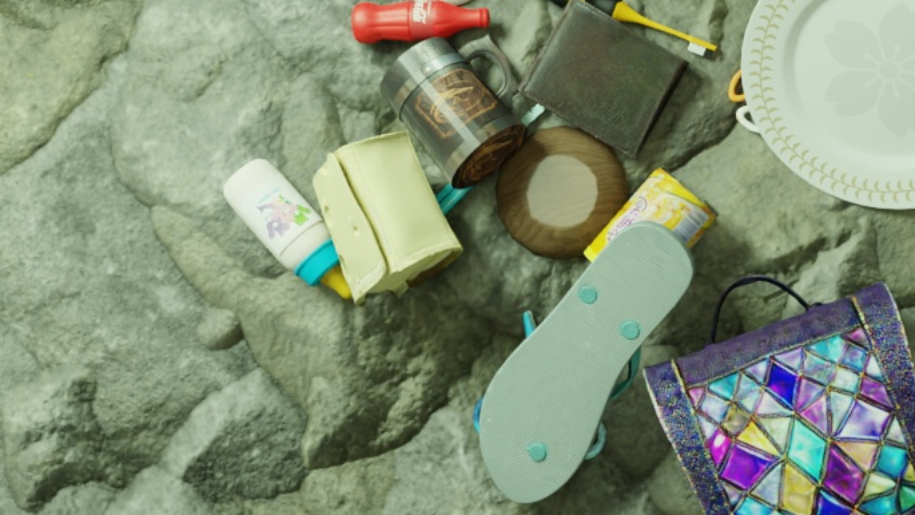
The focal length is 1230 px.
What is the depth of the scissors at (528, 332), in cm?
105.1
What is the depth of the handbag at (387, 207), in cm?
102.2
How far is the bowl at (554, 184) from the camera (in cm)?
106.1
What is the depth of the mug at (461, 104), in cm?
105.3
